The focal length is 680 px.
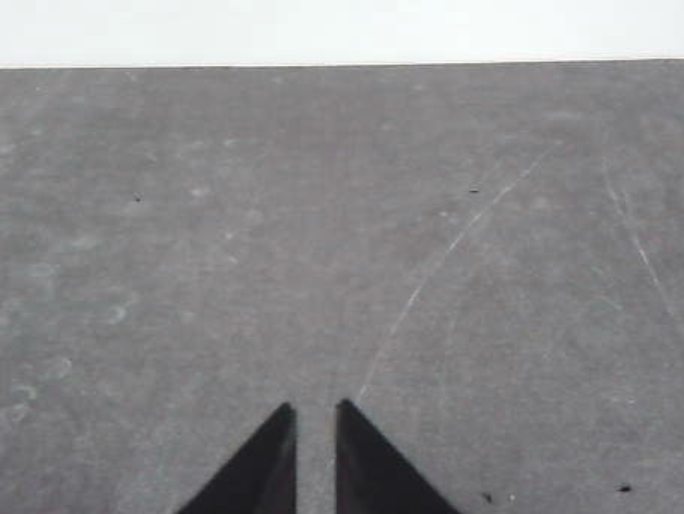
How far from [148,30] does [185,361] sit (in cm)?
45.0

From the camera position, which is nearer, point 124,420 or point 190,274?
point 124,420

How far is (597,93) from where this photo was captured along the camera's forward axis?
25.41 inches

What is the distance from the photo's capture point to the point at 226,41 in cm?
66.8

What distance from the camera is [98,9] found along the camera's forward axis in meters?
0.641

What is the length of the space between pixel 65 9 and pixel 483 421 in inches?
22.24

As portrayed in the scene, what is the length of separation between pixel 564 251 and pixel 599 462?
0.529 ft

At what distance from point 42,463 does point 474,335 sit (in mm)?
201

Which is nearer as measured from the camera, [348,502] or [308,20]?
[348,502]

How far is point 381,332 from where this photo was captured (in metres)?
0.336

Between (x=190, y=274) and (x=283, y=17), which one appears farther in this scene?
(x=283, y=17)

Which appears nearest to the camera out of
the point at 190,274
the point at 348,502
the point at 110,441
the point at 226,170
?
the point at 348,502

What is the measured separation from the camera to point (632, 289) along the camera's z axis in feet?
1.232

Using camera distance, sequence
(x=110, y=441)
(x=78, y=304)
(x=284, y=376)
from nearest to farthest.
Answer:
(x=110, y=441) → (x=284, y=376) → (x=78, y=304)

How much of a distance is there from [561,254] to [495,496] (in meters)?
0.187

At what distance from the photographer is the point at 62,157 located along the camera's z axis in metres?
0.499

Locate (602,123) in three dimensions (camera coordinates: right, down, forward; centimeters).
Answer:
(21.7, -11.1, 58.1)

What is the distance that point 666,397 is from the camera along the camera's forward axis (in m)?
0.306

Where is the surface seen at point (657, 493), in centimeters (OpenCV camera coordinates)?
(11.9, 8.9, 26.1)

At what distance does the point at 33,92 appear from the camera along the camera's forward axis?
2.019 ft

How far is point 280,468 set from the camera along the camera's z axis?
95mm

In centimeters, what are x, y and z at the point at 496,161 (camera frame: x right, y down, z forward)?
(11.5, -7.1, 51.2)

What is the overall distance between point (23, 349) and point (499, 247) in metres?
0.267
